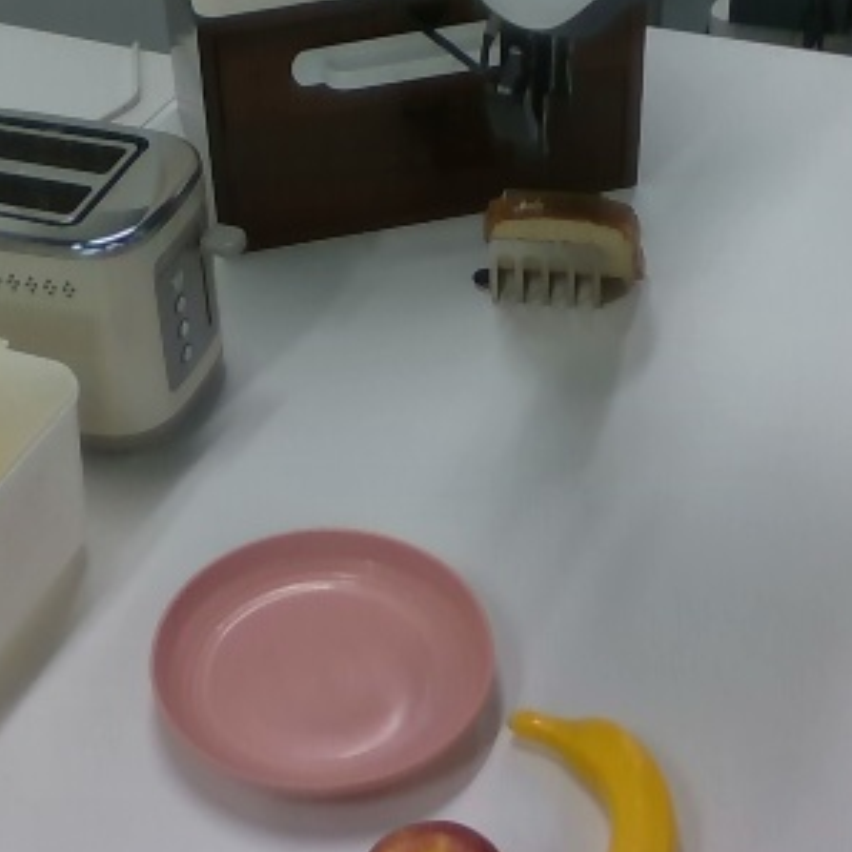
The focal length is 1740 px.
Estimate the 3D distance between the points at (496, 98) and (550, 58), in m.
0.051
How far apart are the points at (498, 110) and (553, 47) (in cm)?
5.4
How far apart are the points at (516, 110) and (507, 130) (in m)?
0.036
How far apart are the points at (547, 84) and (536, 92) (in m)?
0.011
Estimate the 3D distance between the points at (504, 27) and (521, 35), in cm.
1.2
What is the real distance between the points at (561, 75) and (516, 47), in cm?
11.3
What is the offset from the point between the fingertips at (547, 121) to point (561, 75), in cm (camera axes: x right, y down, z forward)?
1.0, -3.2, -0.2
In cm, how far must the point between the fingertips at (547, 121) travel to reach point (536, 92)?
7.3
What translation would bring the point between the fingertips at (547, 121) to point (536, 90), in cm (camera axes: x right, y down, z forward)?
-2.0, -1.8, -7.0
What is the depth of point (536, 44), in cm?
110.3
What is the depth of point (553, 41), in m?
1.119
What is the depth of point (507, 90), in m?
1.100
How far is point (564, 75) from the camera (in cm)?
120.7
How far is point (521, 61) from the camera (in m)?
1.108
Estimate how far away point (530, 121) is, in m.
1.119
